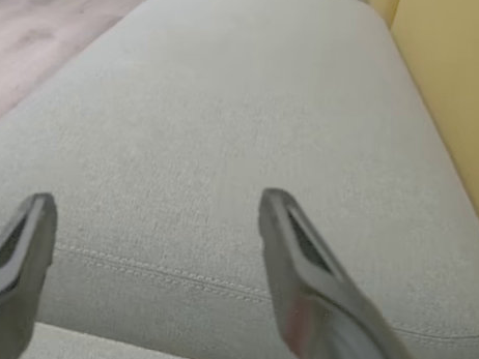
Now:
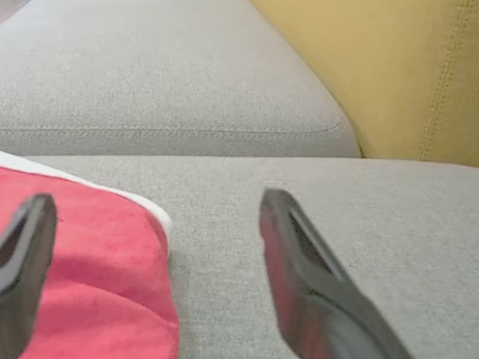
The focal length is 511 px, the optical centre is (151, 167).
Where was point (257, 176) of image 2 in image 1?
out of view
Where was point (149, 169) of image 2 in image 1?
out of view
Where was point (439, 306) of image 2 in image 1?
out of view
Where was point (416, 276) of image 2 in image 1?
out of view
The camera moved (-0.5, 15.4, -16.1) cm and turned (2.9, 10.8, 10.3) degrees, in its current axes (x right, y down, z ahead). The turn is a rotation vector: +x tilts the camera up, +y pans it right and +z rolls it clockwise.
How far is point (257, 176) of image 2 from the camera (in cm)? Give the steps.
Same point in image 1: out of view, so can't triangulate
Depth ≈ 40.2 cm
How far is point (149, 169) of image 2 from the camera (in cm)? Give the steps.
Same point in image 1: out of view, so can't triangulate
Depth ≈ 40.5 cm
